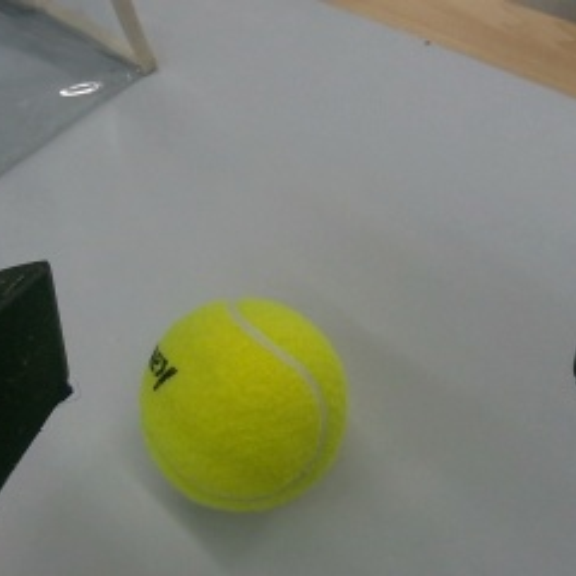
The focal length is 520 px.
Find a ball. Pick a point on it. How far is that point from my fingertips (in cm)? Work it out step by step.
Where the fingertips would meet: at (323, 318), depth: about 11.2 cm
Ball: at (243, 404), depth: about 14.1 cm
Forward = object depth - fingertip depth = 14.1 - 11.2 = 2.9 cm
Right of the fingertips: about -1.9 cm
Down from the fingertips: about 2.5 cm
Total distance = sqrt(forward^2 + right^2 + down^2) = sqrt(2.9^2 + (-1.9)^2 + 2.5^2) = 4.3 cm
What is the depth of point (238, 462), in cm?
14.2
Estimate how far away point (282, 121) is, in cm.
29.0
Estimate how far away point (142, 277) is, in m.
0.241
